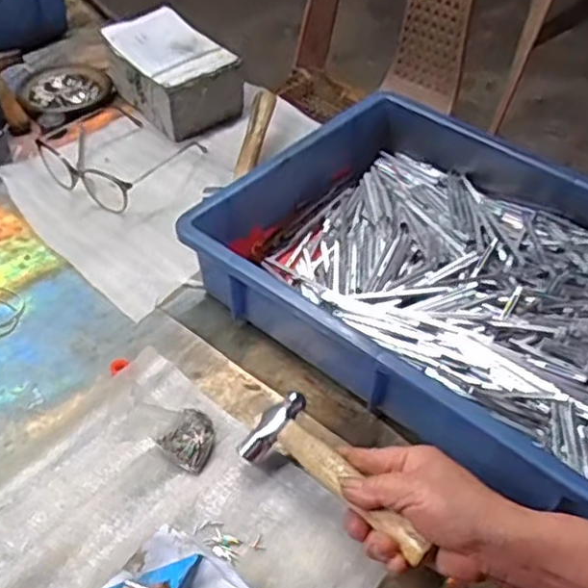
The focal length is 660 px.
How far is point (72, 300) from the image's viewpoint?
0.596 metres

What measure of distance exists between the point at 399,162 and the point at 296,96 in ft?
1.506

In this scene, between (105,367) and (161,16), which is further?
(161,16)

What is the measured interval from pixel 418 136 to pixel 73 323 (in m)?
0.369

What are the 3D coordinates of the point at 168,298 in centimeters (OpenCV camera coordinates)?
(-11.4, 0.7, 60.5)

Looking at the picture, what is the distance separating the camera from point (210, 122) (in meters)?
0.781

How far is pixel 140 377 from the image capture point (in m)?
0.531

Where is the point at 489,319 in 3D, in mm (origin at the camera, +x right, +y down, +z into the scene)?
(154, 24, 546)

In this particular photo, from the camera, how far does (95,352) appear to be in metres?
0.555

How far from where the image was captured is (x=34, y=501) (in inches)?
17.22

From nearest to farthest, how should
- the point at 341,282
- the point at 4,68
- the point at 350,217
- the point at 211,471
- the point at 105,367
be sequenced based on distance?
1. the point at 211,471
2. the point at 105,367
3. the point at 341,282
4. the point at 350,217
5. the point at 4,68

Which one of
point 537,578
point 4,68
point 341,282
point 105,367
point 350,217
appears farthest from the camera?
point 4,68

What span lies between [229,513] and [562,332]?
0.286 metres

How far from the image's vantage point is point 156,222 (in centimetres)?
67.0

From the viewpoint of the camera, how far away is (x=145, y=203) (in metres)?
0.695

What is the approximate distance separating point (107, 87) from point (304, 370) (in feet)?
1.566

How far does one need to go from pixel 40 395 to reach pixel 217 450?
0.512 feet

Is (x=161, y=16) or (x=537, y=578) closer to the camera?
(x=537, y=578)

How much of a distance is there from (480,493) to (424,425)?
0.361 ft

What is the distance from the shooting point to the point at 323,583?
417 mm

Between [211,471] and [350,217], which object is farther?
[350,217]

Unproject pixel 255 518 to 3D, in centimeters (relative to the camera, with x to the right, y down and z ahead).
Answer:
(-2.7, 15.9, 44.8)

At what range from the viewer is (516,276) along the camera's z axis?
0.573m
